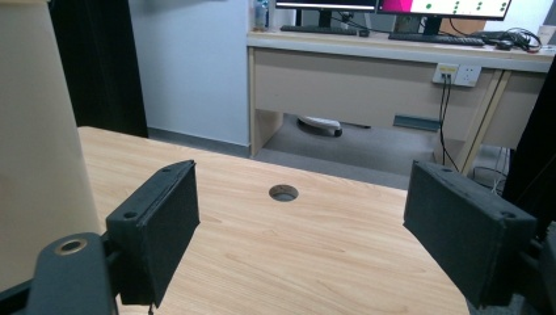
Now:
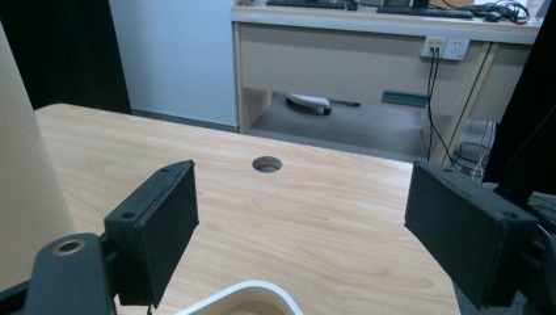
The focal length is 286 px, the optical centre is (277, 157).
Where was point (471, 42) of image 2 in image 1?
[483, 69]
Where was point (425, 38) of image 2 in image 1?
[436, 65]
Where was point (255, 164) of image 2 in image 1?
[271, 192]
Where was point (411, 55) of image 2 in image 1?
[422, 81]
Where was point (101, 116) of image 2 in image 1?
[123, 139]
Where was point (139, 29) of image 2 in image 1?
[158, 52]
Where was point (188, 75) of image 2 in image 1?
[202, 96]
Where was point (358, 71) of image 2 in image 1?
[370, 95]
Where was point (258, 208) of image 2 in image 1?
[276, 238]
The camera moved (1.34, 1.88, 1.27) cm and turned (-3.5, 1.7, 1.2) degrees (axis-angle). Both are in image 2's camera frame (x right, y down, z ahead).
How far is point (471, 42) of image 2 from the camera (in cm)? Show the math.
Match in image 1: (483, 69)
Lens distortion: small
Without the rotation = (483, 69) rotated by (3.5, -1.7, -1.2) degrees = (472, 47)
Shift in y = 47 - 42 = 5 px, too small to triangulate
Estimated depth: about 117.8 cm
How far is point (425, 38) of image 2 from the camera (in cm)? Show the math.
Match in image 1: (436, 65)
Lens distortion: small
Without the rotation = (436, 65) rotated by (3.5, -1.7, -1.2) degrees = (426, 44)
Shift in y = 44 - 38 = 6 px, too small to triangulate
Estimated depth: about 122.4 cm
